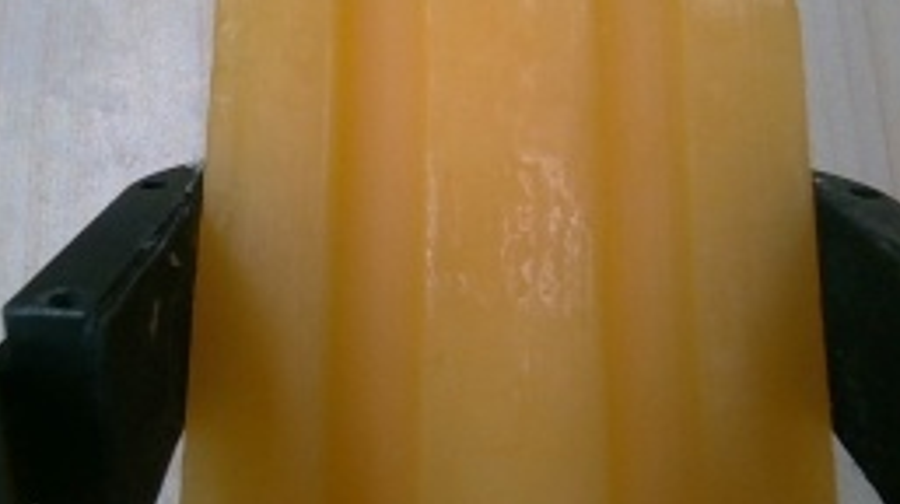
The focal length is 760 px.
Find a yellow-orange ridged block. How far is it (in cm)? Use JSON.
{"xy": [509, 386], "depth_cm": 7.5}
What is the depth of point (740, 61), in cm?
8.2
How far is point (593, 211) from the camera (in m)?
0.08
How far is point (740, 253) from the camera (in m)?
0.08
